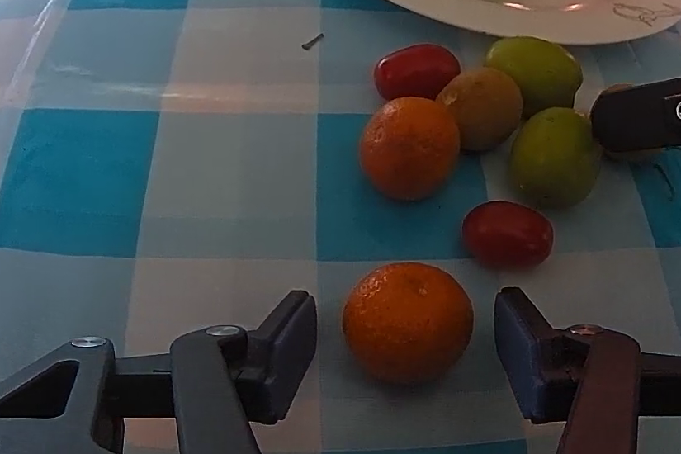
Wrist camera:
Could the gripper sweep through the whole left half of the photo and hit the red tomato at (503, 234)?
no

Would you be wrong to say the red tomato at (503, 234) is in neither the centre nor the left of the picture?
no

